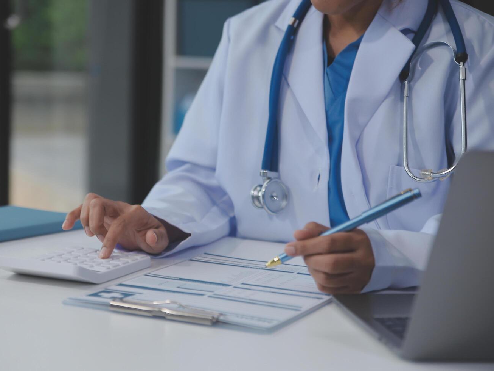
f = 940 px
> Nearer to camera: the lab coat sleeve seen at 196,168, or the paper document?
the paper document
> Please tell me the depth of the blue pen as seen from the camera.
799 mm
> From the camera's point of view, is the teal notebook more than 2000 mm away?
no
